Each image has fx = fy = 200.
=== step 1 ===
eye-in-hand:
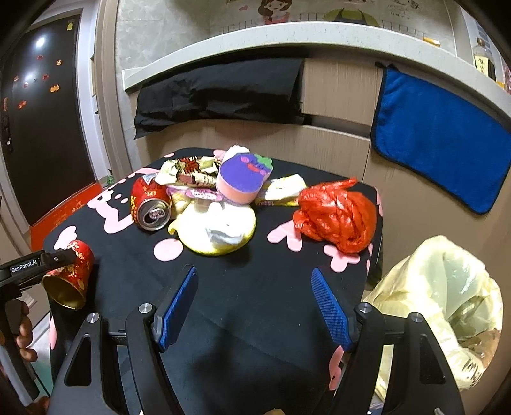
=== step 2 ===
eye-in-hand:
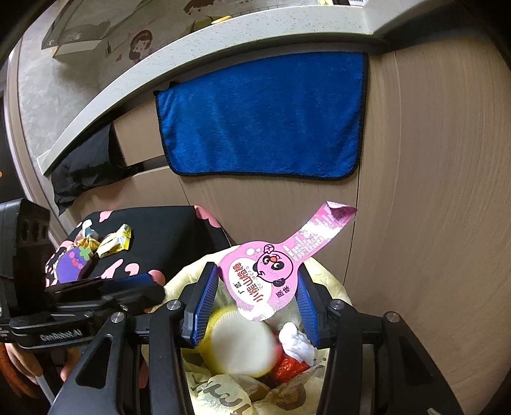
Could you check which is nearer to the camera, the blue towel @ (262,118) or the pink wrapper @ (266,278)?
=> The pink wrapper
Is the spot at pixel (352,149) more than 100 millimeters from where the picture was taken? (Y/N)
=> Y
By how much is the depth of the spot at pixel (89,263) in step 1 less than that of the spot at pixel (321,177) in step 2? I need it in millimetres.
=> 126 millimeters
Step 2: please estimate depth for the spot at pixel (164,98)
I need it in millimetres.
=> About 293 millimeters
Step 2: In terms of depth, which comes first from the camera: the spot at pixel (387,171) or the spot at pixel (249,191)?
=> The spot at pixel (387,171)
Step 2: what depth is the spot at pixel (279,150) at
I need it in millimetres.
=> About 315 millimeters
